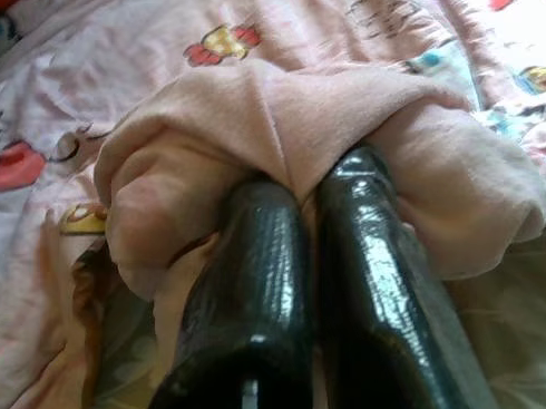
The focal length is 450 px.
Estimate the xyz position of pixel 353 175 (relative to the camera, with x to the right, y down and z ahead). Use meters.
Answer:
(0.014, -0.005, 0.079)

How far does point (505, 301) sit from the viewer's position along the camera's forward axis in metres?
0.350

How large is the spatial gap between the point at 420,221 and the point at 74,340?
29.4 centimetres

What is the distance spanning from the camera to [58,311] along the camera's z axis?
0.339m

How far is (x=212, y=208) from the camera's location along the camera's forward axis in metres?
0.095

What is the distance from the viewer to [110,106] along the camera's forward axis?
518 mm

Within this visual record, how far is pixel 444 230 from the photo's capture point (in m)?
0.099

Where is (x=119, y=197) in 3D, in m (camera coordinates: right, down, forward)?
(-0.036, -0.002, 0.105)

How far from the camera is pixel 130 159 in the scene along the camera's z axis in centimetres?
10.8

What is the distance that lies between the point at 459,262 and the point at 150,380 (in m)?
0.305

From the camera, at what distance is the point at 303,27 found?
1.970 feet

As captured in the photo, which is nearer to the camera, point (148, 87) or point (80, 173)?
point (80, 173)

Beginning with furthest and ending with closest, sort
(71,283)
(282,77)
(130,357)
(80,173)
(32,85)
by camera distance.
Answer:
(32,85), (80,173), (130,357), (71,283), (282,77)

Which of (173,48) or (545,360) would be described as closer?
(545,360)

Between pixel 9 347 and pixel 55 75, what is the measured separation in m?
0.315

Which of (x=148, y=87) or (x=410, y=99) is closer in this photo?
(x=410, y=99)

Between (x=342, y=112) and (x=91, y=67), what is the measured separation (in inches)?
20.49

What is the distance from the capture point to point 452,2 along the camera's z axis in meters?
0.587

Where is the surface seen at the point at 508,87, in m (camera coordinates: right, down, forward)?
(0.255, -0.127, 0.468)

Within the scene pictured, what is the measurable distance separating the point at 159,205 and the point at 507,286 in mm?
344

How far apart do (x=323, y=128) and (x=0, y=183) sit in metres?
0.461

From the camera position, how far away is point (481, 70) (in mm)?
489

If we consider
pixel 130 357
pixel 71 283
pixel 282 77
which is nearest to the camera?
pixel 282 77
